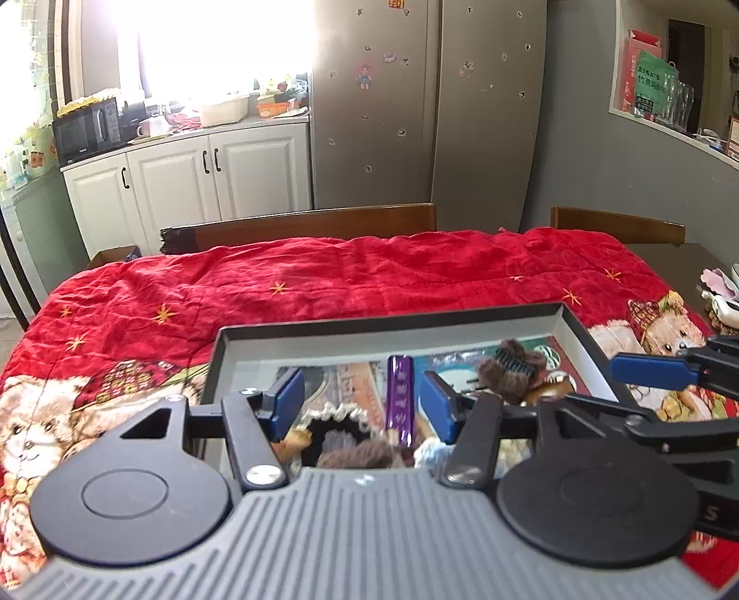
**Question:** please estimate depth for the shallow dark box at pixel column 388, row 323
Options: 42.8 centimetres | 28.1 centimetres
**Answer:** 28.1 centimetres

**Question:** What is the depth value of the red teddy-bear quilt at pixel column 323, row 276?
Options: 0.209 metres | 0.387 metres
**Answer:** 0.387 metres

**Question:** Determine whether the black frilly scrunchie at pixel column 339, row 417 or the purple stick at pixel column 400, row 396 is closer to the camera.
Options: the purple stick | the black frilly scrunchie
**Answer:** the black frilly scrunchie

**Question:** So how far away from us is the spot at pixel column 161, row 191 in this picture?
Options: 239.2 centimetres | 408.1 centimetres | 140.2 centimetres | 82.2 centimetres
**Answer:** 140.2 centimetres

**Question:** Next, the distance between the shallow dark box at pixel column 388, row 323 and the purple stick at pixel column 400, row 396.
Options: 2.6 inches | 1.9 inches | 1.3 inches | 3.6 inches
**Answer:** 2.6 inches

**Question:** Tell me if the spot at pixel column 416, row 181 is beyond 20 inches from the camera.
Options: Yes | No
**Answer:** Yes

